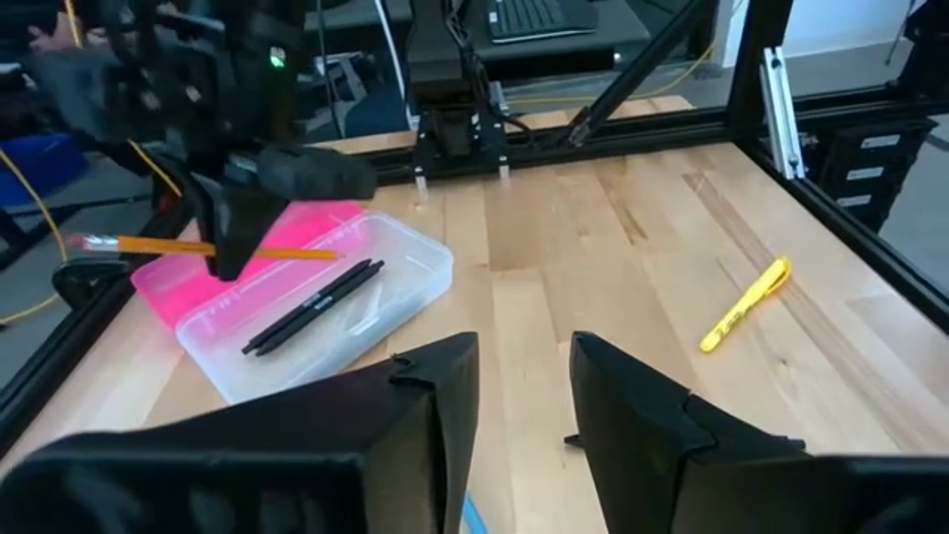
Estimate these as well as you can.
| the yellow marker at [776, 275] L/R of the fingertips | Right. |
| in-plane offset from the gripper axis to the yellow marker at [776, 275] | 0.240m right, 0.085m down. |
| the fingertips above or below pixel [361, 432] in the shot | Above. |
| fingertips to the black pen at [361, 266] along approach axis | 0.348m. |
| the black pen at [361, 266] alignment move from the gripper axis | 0.127m left, 0.100m down. |
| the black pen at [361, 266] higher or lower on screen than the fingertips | Higher. |
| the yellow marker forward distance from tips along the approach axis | 0.282m. |
